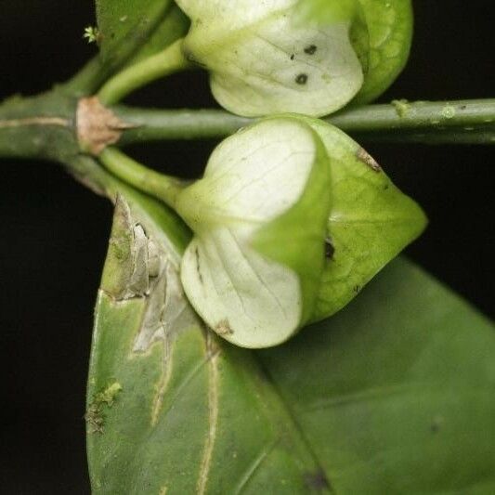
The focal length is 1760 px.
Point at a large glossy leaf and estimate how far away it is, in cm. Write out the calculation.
Pixel: (178, 387)
Opposite edges: (117, 209), (237, 490)
Size in pixels = √((237 - 117)² + (490 - 209)²) = 306 px
True size ≈ 3.5 cm
Depth = focal length × true size / size in pixels = 1760 × 3.5 / 306 = 20.1 cm
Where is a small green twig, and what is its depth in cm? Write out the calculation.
Pixel: (144, 73)
Opposite edges: (98, 97), (182, 53)
Size in pixels = √((182 - 98)² + (97 - 53)²) = 95 px
True size ≈ 1.1 cm
Depth = focal length × true size / size in pixels = 1760 × 1.1 / 95 = 20.4 cm
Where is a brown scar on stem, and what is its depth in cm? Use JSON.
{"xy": [97, 125], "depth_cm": 20.7}
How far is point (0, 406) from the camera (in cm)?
24.4
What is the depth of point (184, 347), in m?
0.201
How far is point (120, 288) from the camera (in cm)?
19.8
